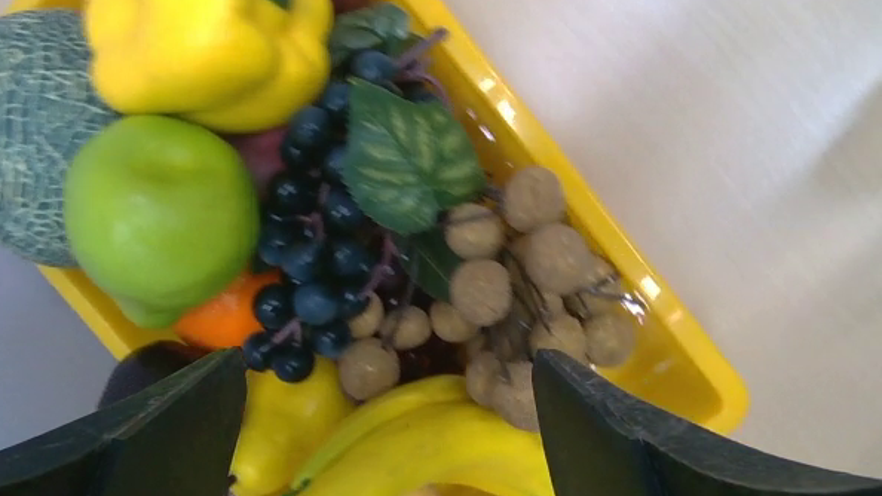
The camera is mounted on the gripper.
1. Which is closer to the tips of the gripper's fingers, the banana or the yellow pepper?
The banana.
2. The orange at <221, 322> doesn't move. Which direction in the frame, up or down, does the yellow pepper have to travel to reach it?
Down.
3. Horizontally, relative to the orange at <221, 322>, is the banana left or right in the picture?
Right.
